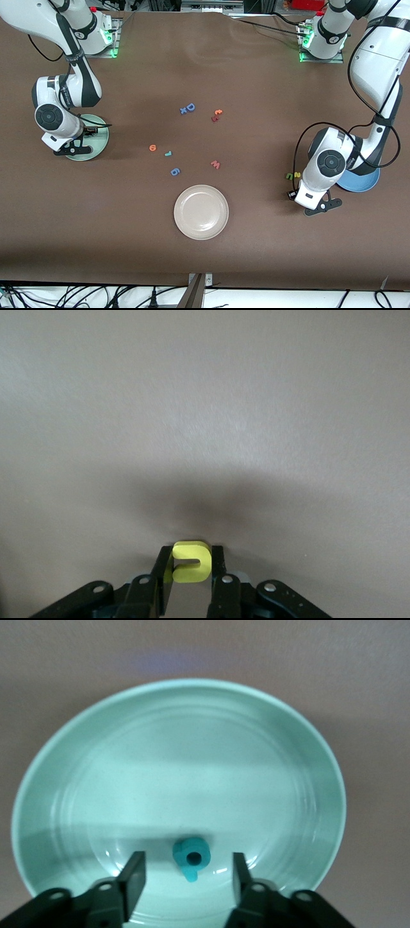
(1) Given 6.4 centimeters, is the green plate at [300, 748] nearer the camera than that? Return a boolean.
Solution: false
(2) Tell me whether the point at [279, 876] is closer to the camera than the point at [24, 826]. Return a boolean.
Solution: false
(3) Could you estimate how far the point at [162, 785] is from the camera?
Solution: 15.3 centimeters
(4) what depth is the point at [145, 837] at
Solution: 16.5 centimeters
